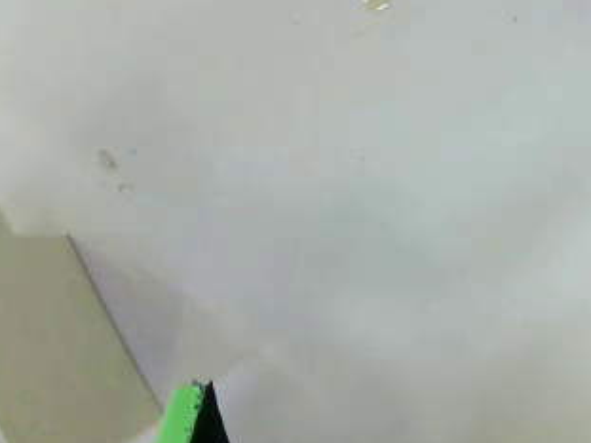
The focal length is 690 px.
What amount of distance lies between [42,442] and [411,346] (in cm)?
12.5

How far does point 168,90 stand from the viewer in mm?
260

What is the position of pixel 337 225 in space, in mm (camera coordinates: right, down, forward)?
(14, 1, 241)

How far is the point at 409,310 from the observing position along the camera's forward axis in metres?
0.233

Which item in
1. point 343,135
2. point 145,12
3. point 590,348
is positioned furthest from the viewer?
point 145,12

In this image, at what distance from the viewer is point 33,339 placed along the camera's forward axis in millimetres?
208

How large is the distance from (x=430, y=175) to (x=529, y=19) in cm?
6.6

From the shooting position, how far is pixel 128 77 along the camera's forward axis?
264mm

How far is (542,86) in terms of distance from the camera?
224 millimetres

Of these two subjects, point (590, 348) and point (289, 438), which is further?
point (289, 438)

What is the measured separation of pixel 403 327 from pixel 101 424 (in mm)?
108

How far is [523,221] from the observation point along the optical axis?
224 millimetres

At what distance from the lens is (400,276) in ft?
0.769

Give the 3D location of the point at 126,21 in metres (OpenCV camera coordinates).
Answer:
(-0.069, -0.080, 0.266)

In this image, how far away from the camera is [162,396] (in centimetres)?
25.5

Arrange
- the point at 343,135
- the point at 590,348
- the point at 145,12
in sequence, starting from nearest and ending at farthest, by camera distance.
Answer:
1. the point at 590,348
2. the point at 343,135
3. the point at 145,12

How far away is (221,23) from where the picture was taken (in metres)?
0.255

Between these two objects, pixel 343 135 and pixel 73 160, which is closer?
pixel 343 135

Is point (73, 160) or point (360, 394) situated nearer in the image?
point (360, 394)

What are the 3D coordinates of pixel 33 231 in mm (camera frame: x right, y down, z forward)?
(-109, 4, 272)

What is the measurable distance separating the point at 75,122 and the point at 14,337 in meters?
0.102

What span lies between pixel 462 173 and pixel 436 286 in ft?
0.130

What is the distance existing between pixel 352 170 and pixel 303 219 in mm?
25
